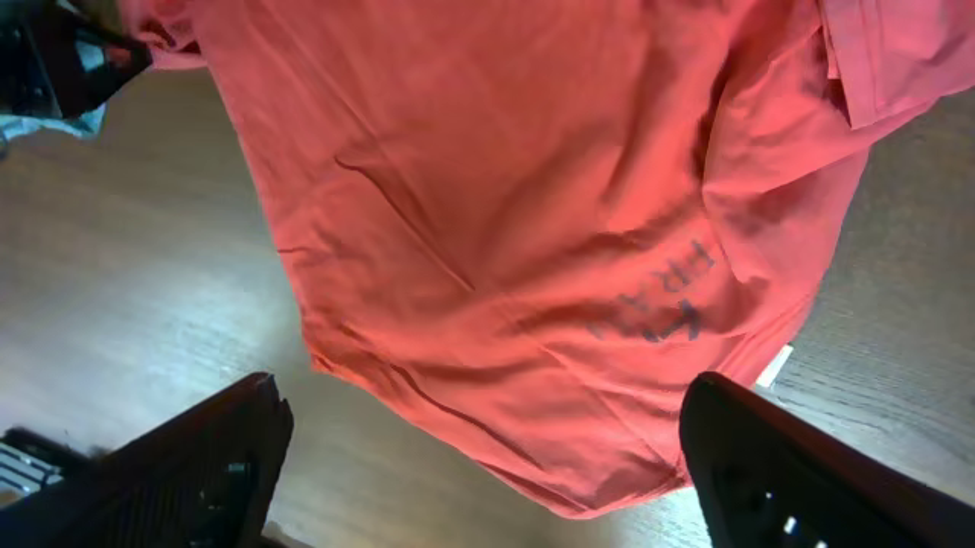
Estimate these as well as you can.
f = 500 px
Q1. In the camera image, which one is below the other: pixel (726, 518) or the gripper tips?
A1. Pixel (726, 518)

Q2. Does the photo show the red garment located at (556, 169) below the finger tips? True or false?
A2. False

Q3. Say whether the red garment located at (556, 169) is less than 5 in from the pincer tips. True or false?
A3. False

